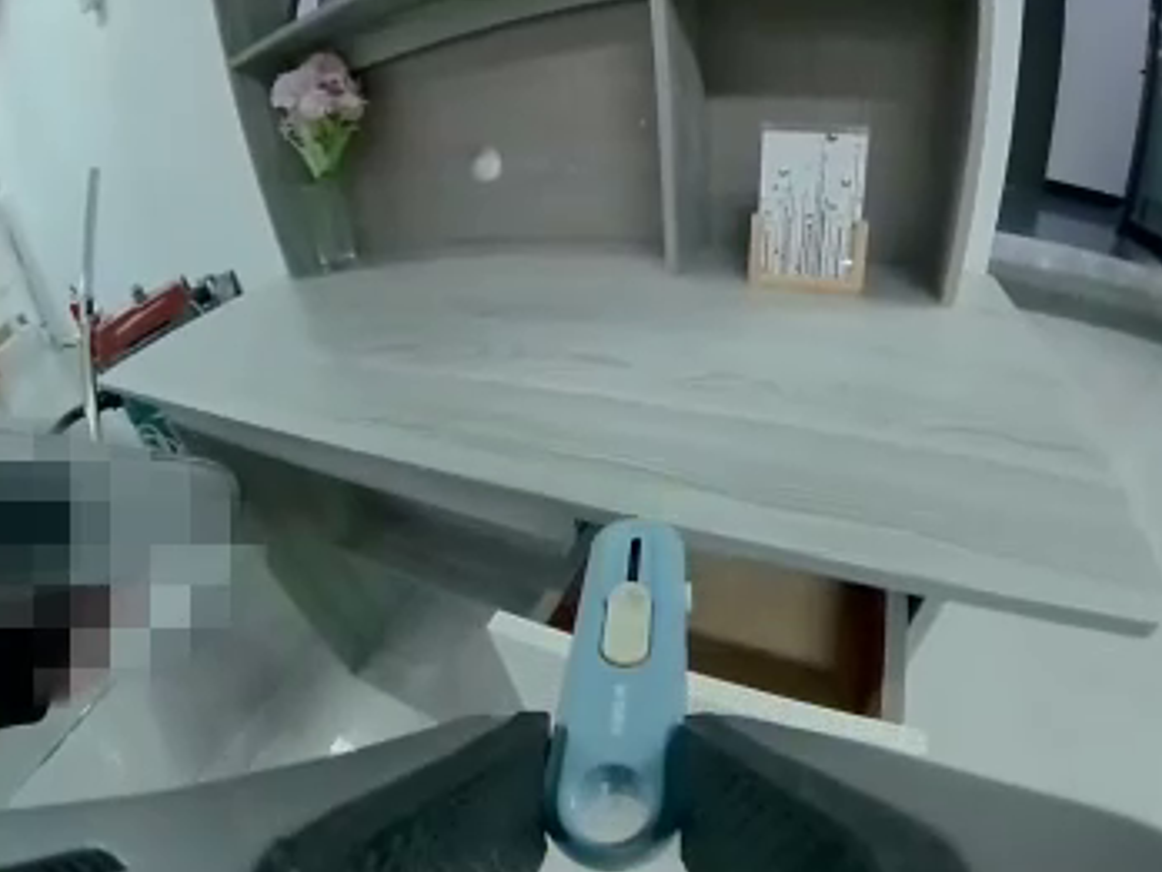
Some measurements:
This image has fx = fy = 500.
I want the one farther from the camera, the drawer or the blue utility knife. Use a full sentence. Between the blue utility knife and the drawer, the one that lies farther from the camera is the drawer.
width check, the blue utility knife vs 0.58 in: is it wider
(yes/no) Yes.
